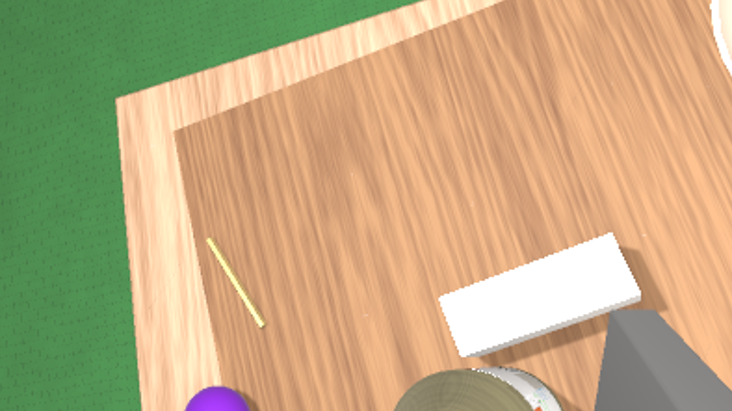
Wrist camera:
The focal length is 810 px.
The left-right offset of the driver bit near (236, 283) with respect to the end effector is 2.5 centimeters to the left.
Laterally, the block near (539, 298) lies away from the gripper tips by 12.6 centimeters to the right.
Point (539, 313) is located 31.7 centimeters from the end effector's fingertips.
Lining my fingers up with point (562, 367) takes a sideways move of 14.8 centimeters to the right.
